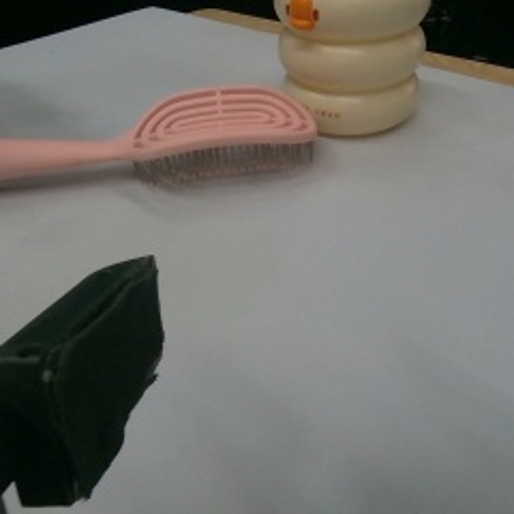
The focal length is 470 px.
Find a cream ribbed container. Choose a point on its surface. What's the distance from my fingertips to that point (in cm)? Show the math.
Where the fingertips would meet: at (346, 292), depth ~ 11.2 cm
Cream ribbed container: at (350, 39), depth ~ 28.1 cm
Forward = object depth - fingertip depth = 28.1 - 11.2 = 16.9 cm
Right of the fingertips ~ 1.6 cm
Down from the fingertips ~ -14.1 cm
Total distance = sqrt(forward**2 + right**2 + down**2) = sqrt(16.9**2 + 1.6**2 + (-14.1)**2) = 22.1 cm
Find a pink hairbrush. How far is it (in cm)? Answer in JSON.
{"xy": [217, 131], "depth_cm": 27.9}
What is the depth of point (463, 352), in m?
0.191
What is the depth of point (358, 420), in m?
0.170
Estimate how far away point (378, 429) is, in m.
0.167
